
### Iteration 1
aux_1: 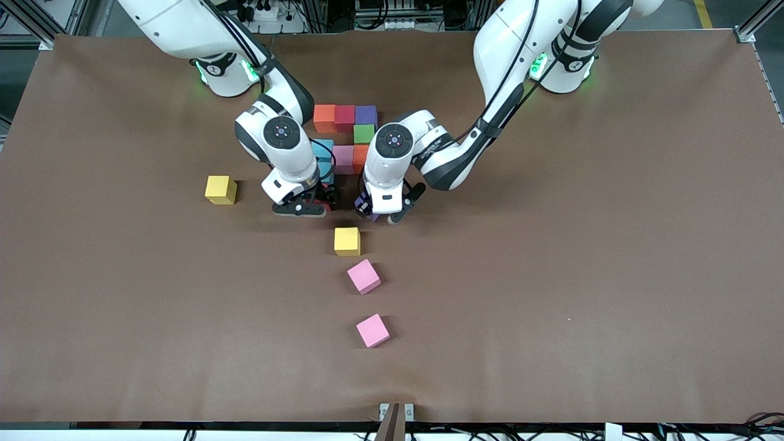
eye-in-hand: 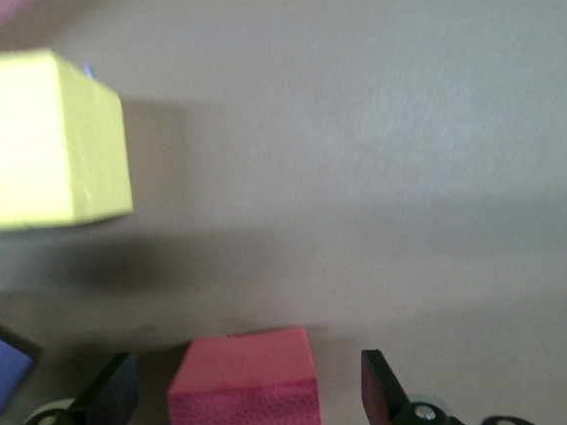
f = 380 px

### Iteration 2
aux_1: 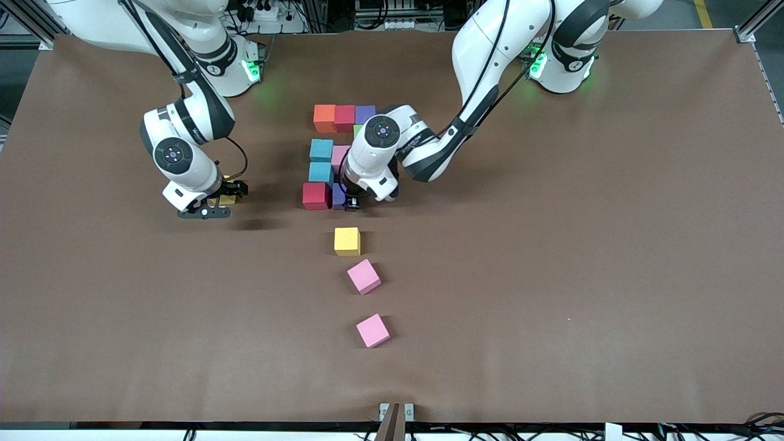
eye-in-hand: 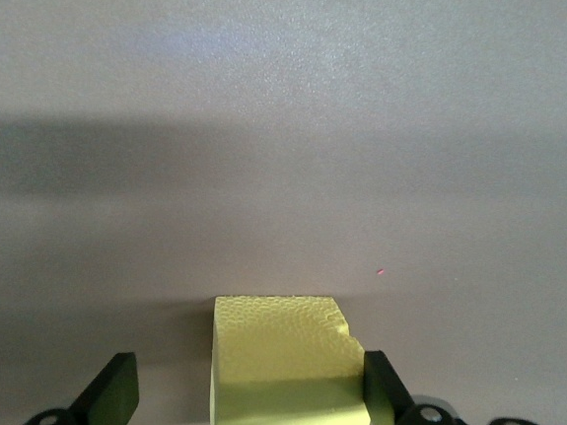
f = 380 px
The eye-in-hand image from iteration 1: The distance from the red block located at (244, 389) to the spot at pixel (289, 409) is 1.9 cm.
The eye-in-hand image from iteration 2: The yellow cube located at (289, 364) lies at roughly 13.8 cm from the camera.
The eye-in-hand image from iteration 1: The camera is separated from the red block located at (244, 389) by 14.3 cm.
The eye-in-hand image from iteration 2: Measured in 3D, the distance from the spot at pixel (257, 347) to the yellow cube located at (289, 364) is 1.4 cm.
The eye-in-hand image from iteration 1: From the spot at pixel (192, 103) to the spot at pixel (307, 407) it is 15.1 cm.
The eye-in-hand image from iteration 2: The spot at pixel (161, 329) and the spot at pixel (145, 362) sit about 2.0 cm from each other.
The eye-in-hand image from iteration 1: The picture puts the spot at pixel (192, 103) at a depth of 19.6 cm.
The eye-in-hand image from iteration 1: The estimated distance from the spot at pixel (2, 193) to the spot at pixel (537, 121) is 24.8 cm.
